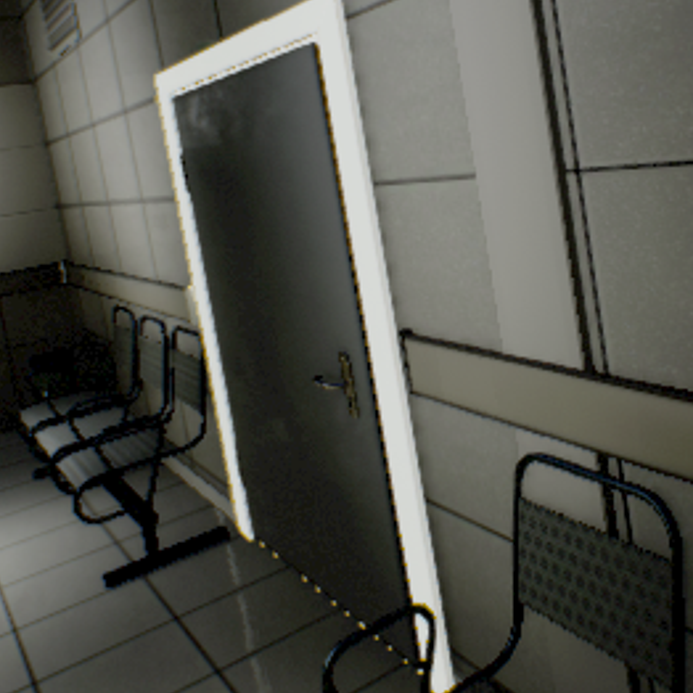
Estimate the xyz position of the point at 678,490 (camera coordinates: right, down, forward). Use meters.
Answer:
(0.68, 0.29, 1.69)

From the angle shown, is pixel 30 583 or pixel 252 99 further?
pixel 30 583

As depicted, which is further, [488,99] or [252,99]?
[252,99]

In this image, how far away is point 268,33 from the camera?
2.78m

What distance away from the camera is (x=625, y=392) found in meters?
1.68

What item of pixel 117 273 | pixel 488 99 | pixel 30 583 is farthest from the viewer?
pixel 117 273

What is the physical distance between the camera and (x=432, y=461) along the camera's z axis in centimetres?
262

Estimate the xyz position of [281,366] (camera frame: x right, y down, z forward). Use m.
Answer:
(-0.22, 0.05, 3.44)

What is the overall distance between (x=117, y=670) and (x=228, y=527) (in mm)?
1074

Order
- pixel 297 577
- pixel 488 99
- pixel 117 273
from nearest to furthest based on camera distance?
pixel 488 99, pixel 297 577, pixel 117 273

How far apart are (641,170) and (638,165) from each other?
0.04ft

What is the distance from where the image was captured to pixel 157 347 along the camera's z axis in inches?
199

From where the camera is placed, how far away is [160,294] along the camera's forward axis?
15.7ft

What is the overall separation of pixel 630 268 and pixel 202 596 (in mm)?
2800

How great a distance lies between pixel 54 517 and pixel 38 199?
9.58 feet

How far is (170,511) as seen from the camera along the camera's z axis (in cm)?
493

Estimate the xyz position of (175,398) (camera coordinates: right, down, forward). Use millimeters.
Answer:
(-830, 222, 4783)

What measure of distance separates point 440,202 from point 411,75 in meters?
0.34

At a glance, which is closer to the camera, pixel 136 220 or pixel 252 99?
pixel 252 99

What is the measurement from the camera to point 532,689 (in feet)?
7.98

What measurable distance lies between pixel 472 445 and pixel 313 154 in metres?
1.05

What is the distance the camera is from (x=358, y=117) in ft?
7.93

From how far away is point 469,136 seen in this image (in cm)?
200
